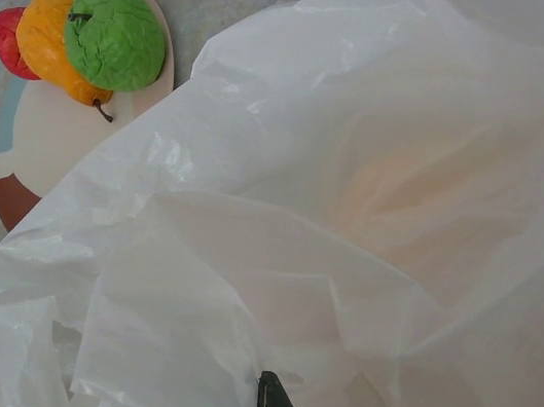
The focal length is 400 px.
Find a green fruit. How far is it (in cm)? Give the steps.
Position in the image: (113, 36)
Edge pixels: (66, 45), (165, 45)
Apparent size = 165 - 66 = 99 px
Real size: about 6.7 cm
Distance = focal length * real size / apparent size = 400 * 6.7 / 99 = 27.1 cm
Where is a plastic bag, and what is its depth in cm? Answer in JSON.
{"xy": [339, 215], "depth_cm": 21.6}
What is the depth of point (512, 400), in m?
0.166
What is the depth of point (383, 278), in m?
0.193
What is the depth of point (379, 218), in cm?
20.9
